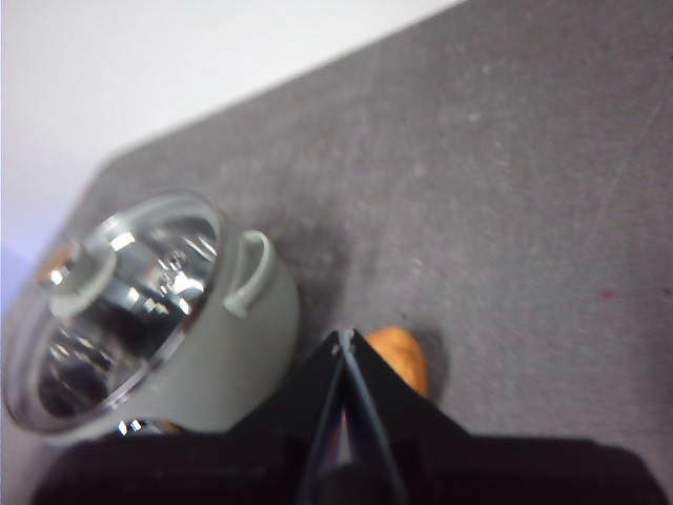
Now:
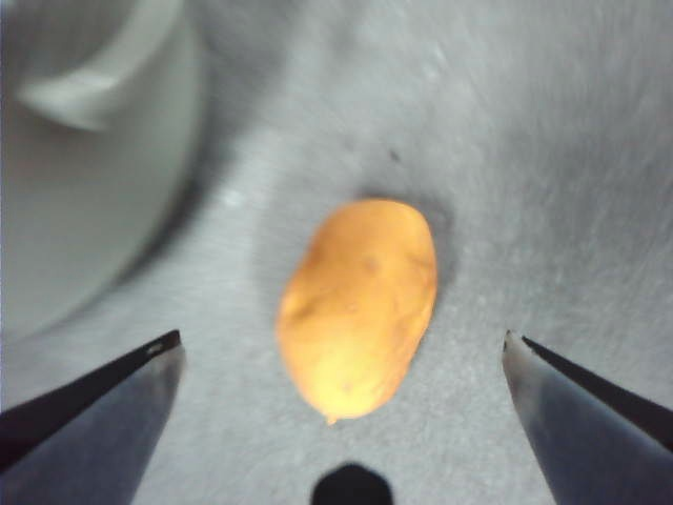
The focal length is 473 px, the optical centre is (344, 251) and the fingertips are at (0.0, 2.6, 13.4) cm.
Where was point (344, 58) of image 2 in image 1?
[371, 277]
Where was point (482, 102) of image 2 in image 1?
[445, 277]
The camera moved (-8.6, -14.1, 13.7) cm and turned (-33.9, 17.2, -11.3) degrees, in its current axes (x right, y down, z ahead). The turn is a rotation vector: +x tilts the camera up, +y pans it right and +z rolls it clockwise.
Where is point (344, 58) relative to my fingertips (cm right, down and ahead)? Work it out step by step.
Match in image 1: (371, 277)
Lens distortion: small
With the camera's turn undone = (371, 277) rotated by (33.9, -17.2, 11.3) degrees = (241, -45)
Shift in x = 241 - 344 = -103 px
Pixels from centre = 241 - 344 = -103 px
Depth = (focal length * move right - pixels from centre * move ahead) / shift = (473 * (-8.6) - (-103) * 13.7) / (-103) = (-4067.8 - (-1411.1)) / (-103) = -2656.7 / (-103) = 25.8 cm
Right of the camera = (x - centre x) * depth / focal length = (344 - 344) * 25.8 / 473 = 0.0 cm
Down from the camera = (y - centre y) * depth / focal length = (58 - 251) * 25.8 / 473 = -10.5 cm
Offset = (right, down, depth) - fingertips = (0.0, -10.5, 25.8) - (0.0, 2.6, 13.4) = (0.0, -13.1, 12.4) cm
Would the fingertips close on that exact spot? no
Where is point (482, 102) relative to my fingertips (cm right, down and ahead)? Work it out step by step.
Match in image 1: (445, 277)
Lens distortion: small
With the camera's turn undone = (445, 277) rotated by (33.9, -17.2, 11.3) degrees = (325, -20)
Shift in x = 325 - 482 = -157 px
Pixels from centre = 325 - 344 = -19 px
Depth = (focal length * move right - pixels from centre * move ahead) / shift = (473 * (-8.6) - (-19) * 13.7) / (-157) = (-4067.8 - (-260.3)) / (-157) = -3807.5 / (-157) = 24.3 cm
Right of the camera = (x - centre x) * depth / focal length = (482 - 344) * 24.3 / 473 = 7.1 cm
Down from the camera = (y - centre y) * depth / focal length = (102 - 251) * 24.3 / 473 = -7.7 cm
Offset = (right, down, depth) - fingertips = (7.1, -7.7, 24.3) - (0.0, 2.6, 13.4) = (7.1, -10.3, 10.9) cm
Would the fingertips close on that exact spot? no
